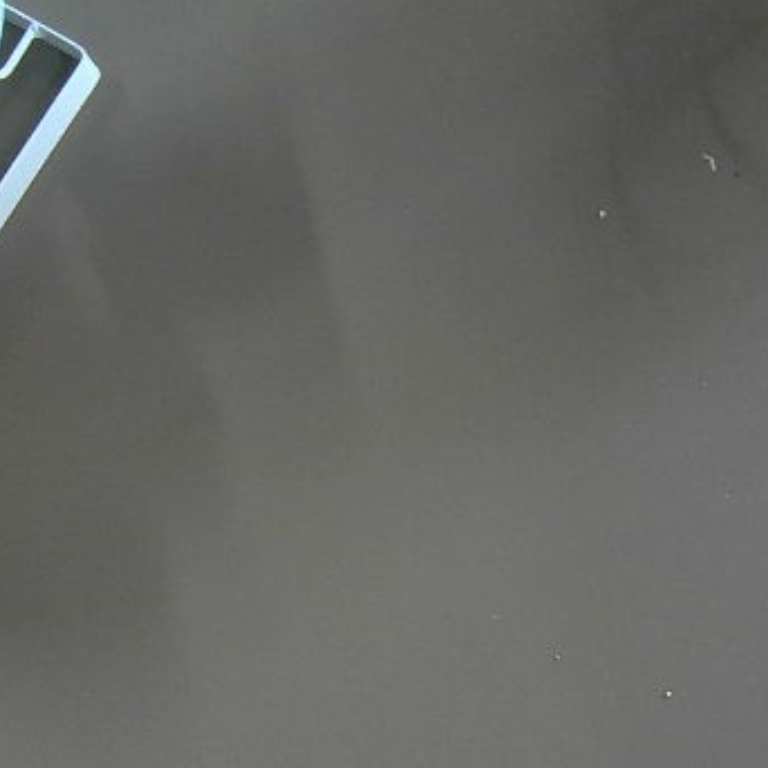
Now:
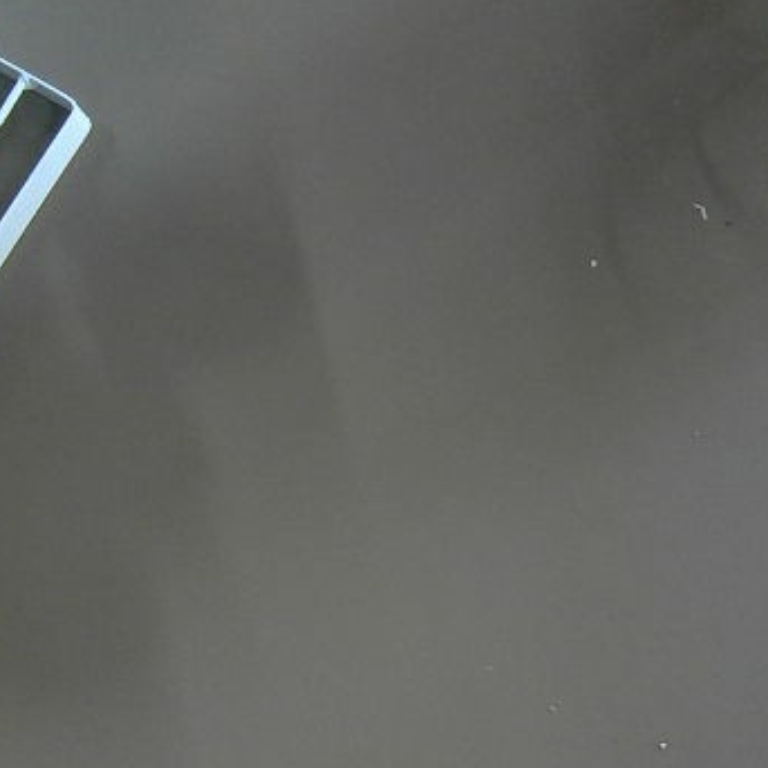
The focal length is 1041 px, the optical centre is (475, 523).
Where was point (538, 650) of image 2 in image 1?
[544, 598]
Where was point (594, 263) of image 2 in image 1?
[602, 213]
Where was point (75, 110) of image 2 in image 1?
[83, 59]
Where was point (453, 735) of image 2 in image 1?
[458, 682]
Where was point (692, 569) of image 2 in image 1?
[699, 519]
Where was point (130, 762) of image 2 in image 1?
[137, 708]
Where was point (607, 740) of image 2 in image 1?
[613, 687]
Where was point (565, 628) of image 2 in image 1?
[571, 576]
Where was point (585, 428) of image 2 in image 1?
[592, 378]
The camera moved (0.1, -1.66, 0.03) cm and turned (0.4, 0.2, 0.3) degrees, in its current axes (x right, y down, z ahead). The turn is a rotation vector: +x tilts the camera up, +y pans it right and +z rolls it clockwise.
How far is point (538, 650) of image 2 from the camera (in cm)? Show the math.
In image 1: (544, 598)
Lens distortion: small
Without the rotation = (544, 598) rotated by (-0.4, -0.2, -0.3) degrees = (541, 605)
Disparity in y = 605 − 650 = -45 px
Pixels from centre = 605 − 523 = 82 px
Depth = (focal length × move down − pixels from centre × move ahead) ÷ disparity = (1041 × (-1.66) − 82 × 0.03) ÷ (-45) = (-1728.06 − 2.46) ÷ (-45) = -1730.52 ÷ (-45) = 38.5 cm
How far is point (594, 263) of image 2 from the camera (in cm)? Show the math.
In image 1: (602, 213)
Lens distortion: small
Without the rotation = (602, 213) rotated by (-0.4, -0.2, -0.3) degrees = (596, 220)
Disparity in y = 220 − 263 = -43 px
Pixels from centre = 220 − 523 = -303 px
Depth = (focal length × move down − pixels from centre × move ahead) ÷ disparity = (1041 × (-1.66) − (-303) × 0.03) ÷ (-43) = (-1728.06 − (-9.09)) ÷ (-43) = -1718.97 ÷ (-43) = 40.0 cm
